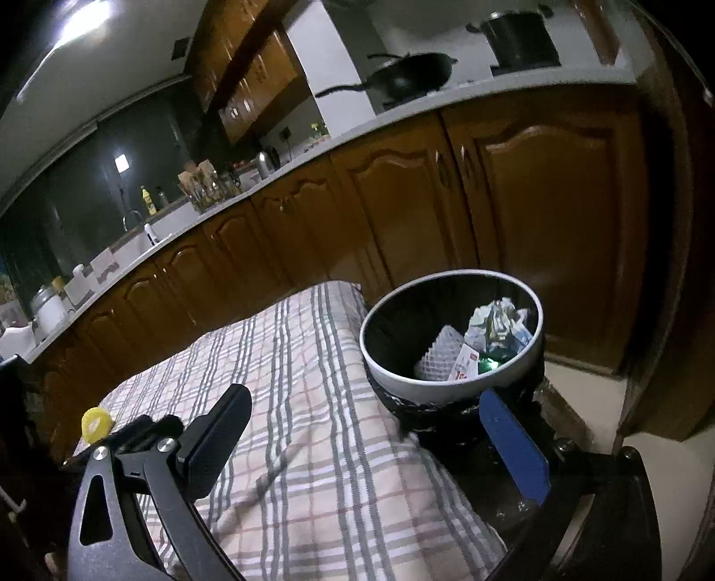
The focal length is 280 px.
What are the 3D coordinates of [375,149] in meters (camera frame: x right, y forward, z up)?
(0.042, 0.665, 0.425)

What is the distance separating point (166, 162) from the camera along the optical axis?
1.496 meters

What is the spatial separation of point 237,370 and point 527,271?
637 millimetres

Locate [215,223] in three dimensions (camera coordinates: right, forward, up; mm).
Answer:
(-814, 1349, 462)

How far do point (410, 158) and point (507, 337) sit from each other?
0.545 meters

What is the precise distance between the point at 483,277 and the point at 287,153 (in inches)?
73.76

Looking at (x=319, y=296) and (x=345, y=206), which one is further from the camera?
(x=345, y=206)

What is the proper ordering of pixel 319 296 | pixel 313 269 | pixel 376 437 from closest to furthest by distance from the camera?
pixel 376 437 → pixel 319 296 → pixel 313 269

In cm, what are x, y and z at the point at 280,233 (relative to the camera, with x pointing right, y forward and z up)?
(-42.6, 140.2, 39.0)

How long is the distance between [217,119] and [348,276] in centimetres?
189.5

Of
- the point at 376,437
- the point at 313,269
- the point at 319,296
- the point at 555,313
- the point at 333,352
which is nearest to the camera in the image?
the point at 376,437

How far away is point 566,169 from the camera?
0.363 meters

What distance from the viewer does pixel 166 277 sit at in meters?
1.214

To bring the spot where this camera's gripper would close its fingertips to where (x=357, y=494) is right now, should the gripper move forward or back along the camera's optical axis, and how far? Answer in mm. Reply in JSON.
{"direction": "forward", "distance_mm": 40}

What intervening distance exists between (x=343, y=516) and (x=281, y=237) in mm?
1435

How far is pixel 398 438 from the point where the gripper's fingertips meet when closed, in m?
0.111

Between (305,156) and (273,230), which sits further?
(273,230)

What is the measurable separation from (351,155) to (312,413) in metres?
0.736

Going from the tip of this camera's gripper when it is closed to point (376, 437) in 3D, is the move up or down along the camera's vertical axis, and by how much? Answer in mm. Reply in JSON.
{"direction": "down", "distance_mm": 70}

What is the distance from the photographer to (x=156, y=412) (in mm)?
324

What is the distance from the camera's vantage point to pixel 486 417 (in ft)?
0.334

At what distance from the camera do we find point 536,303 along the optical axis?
232 millimetres

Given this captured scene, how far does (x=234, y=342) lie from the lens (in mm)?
418

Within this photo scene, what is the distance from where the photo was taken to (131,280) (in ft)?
3.556

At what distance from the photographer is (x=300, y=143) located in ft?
5.209

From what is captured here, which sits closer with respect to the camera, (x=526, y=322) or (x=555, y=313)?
(x=526, y=322)

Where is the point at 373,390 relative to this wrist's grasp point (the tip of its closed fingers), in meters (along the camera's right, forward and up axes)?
(0.012, 0.124, -0.044)
